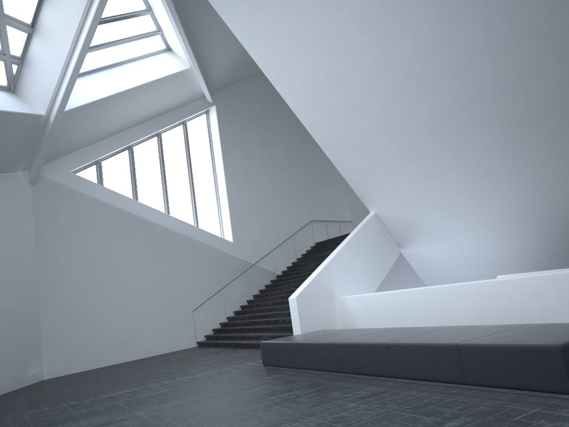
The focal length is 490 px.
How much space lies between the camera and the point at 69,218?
1517 centimetres

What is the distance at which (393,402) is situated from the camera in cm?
558

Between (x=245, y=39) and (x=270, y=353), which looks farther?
(x=245, y=39)

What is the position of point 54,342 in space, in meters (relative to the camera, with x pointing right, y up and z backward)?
(-6.56, -3.69, -14.07)

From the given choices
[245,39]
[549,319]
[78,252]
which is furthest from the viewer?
[78,252]

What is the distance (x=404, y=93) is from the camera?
35.7ft

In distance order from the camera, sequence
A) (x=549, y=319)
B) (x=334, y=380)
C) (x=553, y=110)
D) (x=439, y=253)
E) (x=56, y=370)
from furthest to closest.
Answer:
(x=439, y=253) > (x=56, y=370) > (x=553, y=110) > (x=549, y=319) > (x=334, y=380)

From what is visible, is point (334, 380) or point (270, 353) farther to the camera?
point (270, 353)

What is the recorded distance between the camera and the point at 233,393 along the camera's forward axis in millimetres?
7506

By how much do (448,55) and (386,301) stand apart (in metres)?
5.66

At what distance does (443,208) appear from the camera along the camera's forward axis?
14.2 meters

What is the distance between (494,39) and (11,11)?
10.2 m

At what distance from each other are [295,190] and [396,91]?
41.7 ft

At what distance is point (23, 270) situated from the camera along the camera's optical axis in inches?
528

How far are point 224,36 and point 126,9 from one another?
4.30 m

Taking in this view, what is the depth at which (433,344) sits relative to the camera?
569 centimetres

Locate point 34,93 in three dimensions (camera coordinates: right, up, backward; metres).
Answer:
(-6.57, 3.17, -12.97)

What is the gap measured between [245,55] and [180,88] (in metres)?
3.82

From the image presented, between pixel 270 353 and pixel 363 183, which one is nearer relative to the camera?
pixel 270 353

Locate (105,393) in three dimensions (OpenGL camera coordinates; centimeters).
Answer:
(-341, -344, -940)

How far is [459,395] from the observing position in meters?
5.43

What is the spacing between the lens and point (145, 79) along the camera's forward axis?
16227 mm

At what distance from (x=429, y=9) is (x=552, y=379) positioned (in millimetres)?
6523
